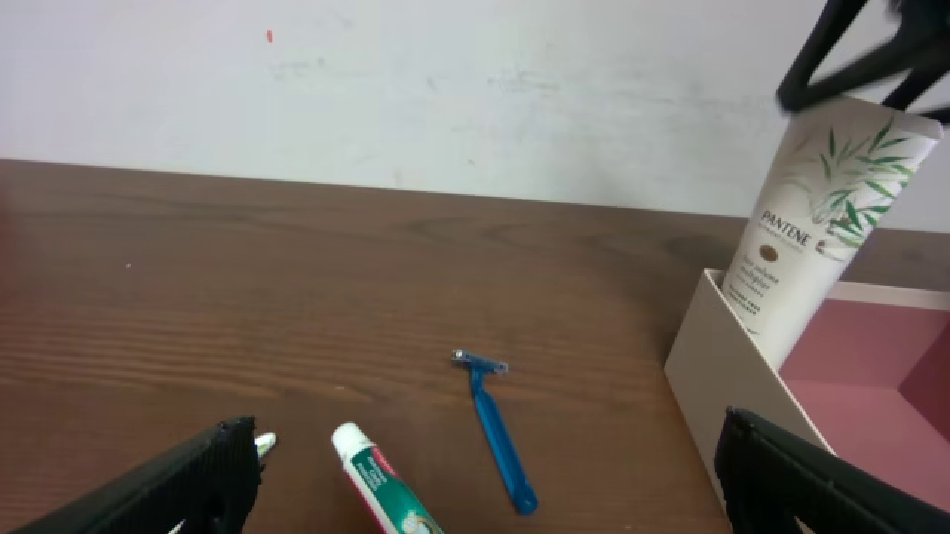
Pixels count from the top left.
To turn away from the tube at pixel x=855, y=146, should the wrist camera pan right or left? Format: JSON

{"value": "left"}

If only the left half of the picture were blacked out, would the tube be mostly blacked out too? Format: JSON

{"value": "no"}

